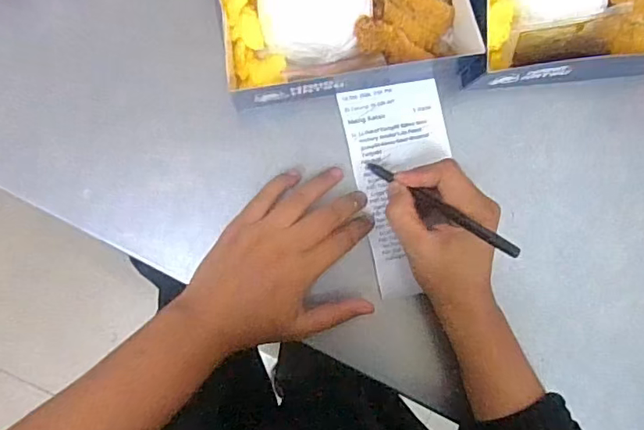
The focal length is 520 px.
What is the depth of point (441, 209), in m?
0.356
